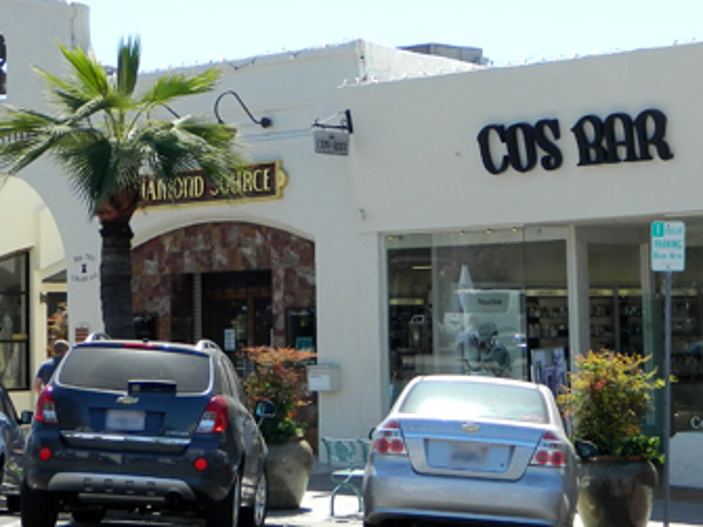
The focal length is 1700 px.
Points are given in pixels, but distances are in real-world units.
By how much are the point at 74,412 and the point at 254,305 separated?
31.4ft

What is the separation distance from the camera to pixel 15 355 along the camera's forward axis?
29.5 meters

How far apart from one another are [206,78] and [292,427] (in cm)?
514

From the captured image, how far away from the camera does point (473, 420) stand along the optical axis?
13247mm

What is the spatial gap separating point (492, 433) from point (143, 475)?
3048 millimetres

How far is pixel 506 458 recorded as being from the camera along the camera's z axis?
13067 mm

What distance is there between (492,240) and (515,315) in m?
0.98

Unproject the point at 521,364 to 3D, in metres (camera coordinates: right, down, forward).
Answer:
(2.10, 1.24, 21.05)

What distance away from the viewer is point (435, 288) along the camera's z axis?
2168cm

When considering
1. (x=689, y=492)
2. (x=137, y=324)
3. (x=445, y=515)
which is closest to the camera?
(x=445, y=515)

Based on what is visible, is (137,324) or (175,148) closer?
(175,148)

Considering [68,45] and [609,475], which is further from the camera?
[68,45]

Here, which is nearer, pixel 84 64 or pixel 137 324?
pixel 84 64

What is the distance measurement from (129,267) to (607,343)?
5.89 metres

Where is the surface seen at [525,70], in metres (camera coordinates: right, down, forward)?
(2.09, -2.31, 20.17)

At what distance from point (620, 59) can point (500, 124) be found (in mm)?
1793

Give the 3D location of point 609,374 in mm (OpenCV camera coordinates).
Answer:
(2271, 978, 14945)

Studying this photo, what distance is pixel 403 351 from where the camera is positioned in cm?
2186

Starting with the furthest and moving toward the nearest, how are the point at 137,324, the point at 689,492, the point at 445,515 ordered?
the point at 137,324
the point at 689,492
the point at 445,515

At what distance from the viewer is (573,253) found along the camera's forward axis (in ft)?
67.5

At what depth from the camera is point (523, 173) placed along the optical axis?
20.4 meters

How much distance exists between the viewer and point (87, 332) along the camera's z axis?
2430 cm

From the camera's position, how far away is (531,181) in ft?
66.9
